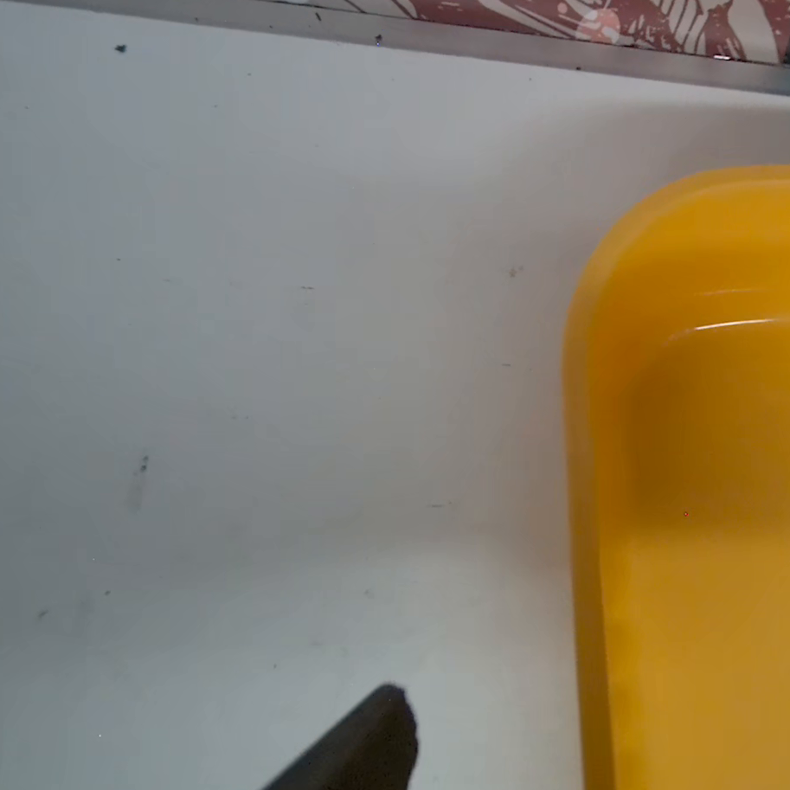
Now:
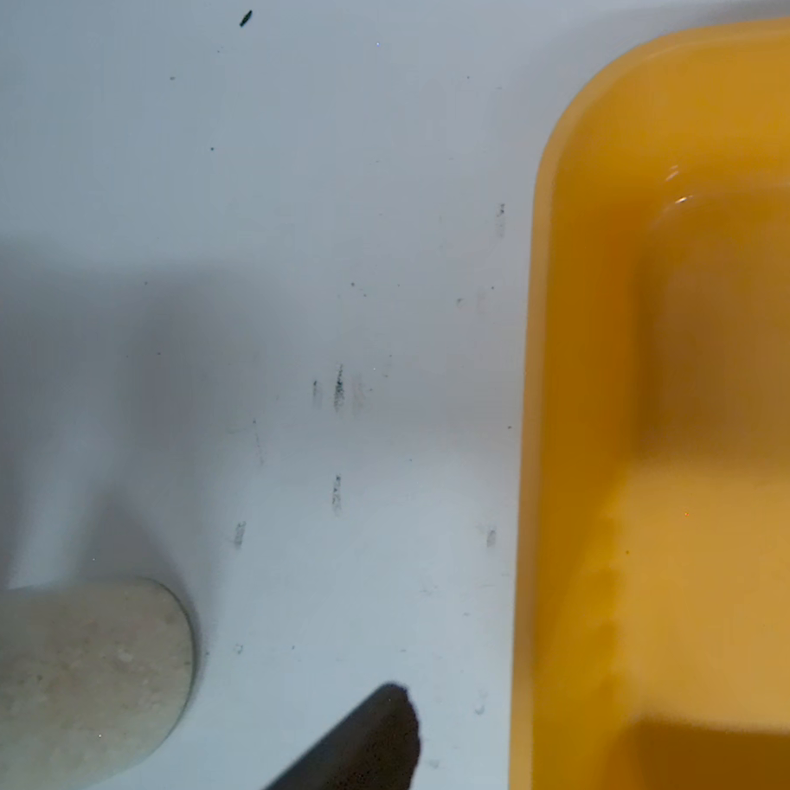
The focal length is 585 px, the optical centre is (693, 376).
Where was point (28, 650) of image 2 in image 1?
out of view
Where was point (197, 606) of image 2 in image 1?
out of view
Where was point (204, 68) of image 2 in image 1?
out of view
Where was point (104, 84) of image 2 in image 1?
out of view
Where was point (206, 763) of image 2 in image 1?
out of view
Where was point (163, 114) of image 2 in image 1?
out of view
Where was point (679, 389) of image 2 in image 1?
hidden
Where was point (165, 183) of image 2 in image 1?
out of view
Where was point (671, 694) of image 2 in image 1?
out of view
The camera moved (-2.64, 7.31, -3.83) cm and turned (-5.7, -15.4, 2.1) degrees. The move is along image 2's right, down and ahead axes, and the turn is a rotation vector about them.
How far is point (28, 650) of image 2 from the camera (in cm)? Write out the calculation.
Same point in image 1: out of view, so can't triangulate
Depth ≈ 16.8 cm
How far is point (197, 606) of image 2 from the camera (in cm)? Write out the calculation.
Same point in image 1: out of view, so can't triangulate
Depth ≈ 21.5 cm
